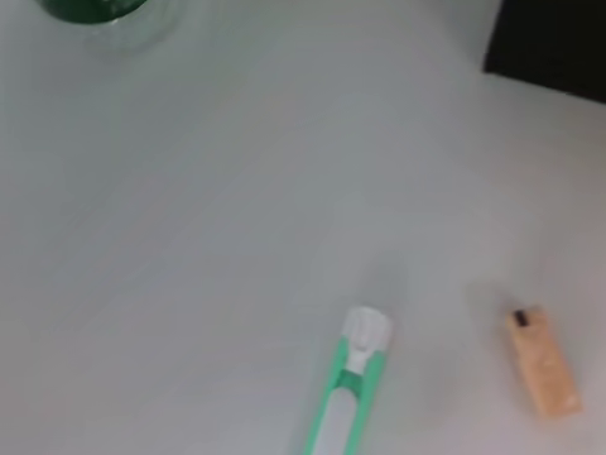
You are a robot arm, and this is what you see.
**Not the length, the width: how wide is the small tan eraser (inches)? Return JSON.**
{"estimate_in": 0.5}

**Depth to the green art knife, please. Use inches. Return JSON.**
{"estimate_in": 9.5}

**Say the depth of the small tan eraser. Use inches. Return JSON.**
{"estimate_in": 8.9}

